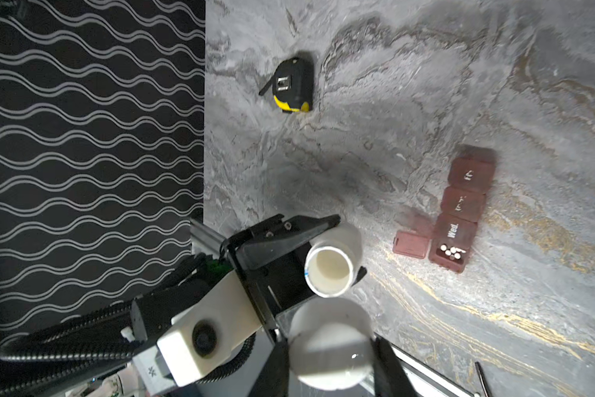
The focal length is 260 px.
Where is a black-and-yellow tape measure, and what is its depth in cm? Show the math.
Position in the image: (291, 83)
Edges: (274, 71), (312, 97)
Size in pixels = sqrt((312 - 274)^2 + (97 - 71)^2) = 46 px
Real size: about 7.2 cm
Depth = focal length * real size / size in pixels = 260 * 7.2 / 46 = 40.7 cm
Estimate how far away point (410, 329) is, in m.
0.353
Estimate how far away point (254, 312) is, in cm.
22.7
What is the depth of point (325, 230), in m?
0.183
